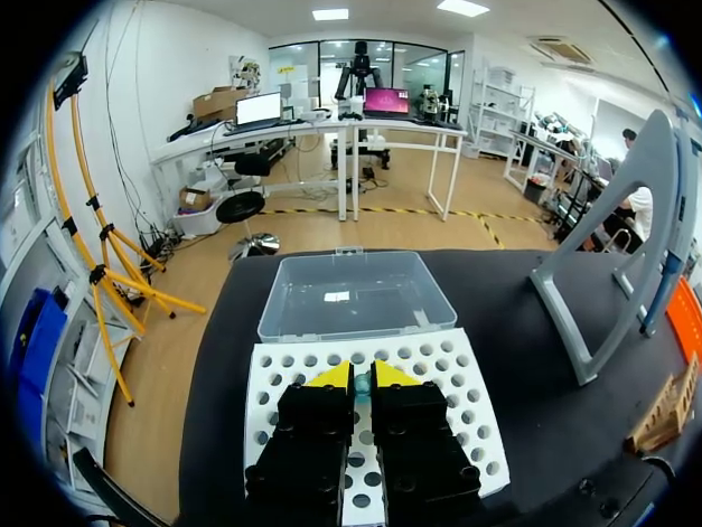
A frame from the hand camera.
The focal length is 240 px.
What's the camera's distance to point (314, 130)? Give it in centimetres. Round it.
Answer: roughly 127 centimetres
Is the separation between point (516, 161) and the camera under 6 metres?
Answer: yep
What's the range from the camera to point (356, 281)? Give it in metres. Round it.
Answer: roughly 0.22 metres
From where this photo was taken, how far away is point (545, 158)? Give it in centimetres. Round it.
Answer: roughly 316 centimetres
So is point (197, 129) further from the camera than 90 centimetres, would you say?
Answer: yep
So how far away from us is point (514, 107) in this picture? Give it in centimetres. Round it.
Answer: roughly 304 centimetres
